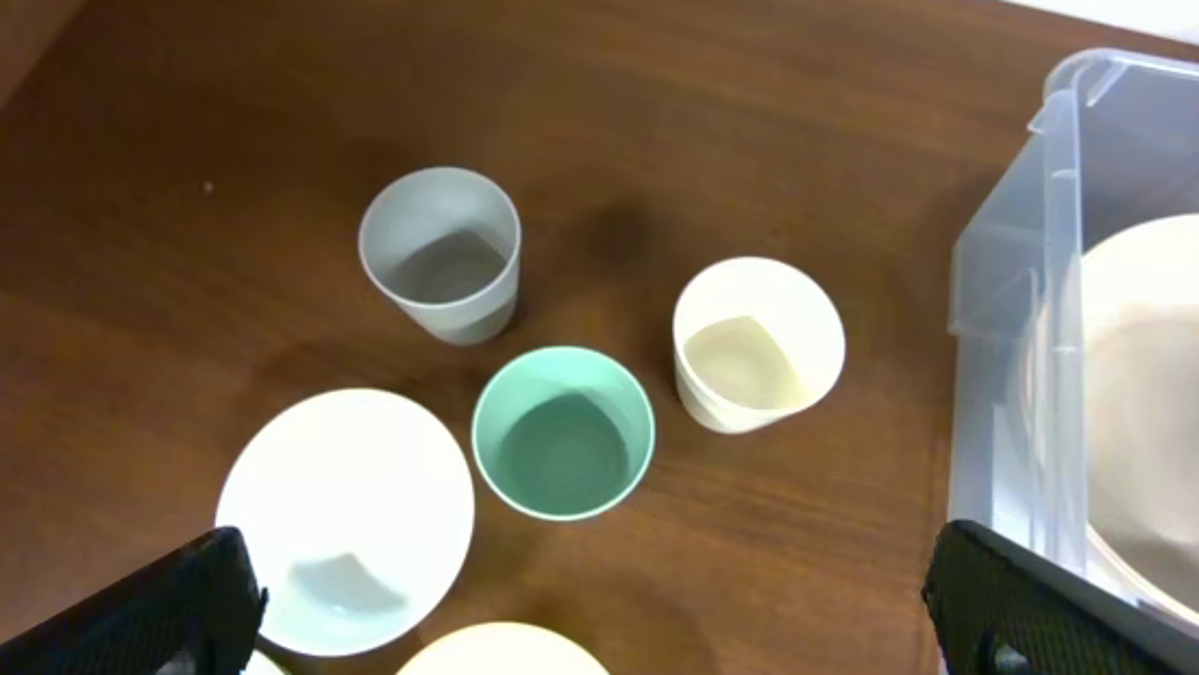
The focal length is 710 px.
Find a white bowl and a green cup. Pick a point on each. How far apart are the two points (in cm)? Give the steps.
White bowl: at (349, 484), depth ≈ 37.5 cm
Green cup: at (562, 419), depth ≈ 38.1 cm
Offset across the image ≈ 11.8 cm
Depth offset = 38.1 - 37.5 = 0.6 cm
Distance = √(offset across the image² + depth offset²) = √(11.8² + 0.6²) = 11.8 cm
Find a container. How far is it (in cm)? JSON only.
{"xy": [1160, 136], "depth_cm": 33.6}
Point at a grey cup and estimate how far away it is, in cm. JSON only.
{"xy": [440, 223], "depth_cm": 38.9}
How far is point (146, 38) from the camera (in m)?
0.507
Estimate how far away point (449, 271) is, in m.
0.420
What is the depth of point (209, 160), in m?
0.466
